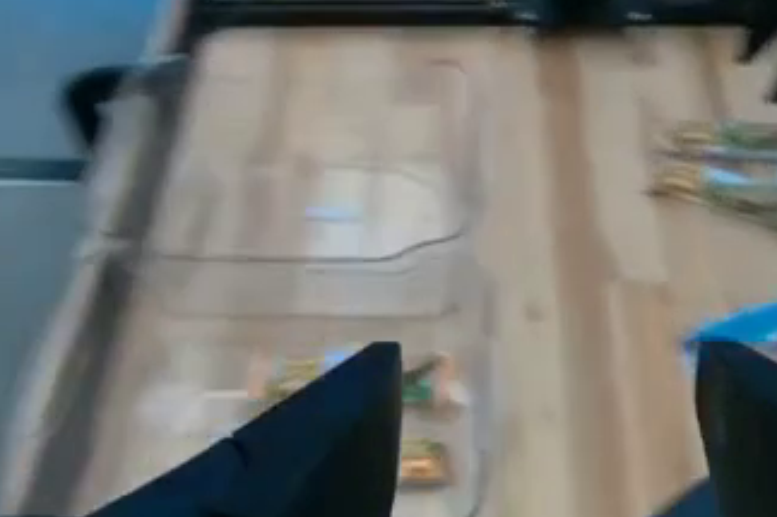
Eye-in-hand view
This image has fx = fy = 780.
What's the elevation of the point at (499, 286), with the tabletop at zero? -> about 0.0 cm
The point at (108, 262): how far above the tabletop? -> about 1.5 cm
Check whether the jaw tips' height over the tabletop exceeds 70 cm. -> no
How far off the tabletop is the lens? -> about 49.4 cm
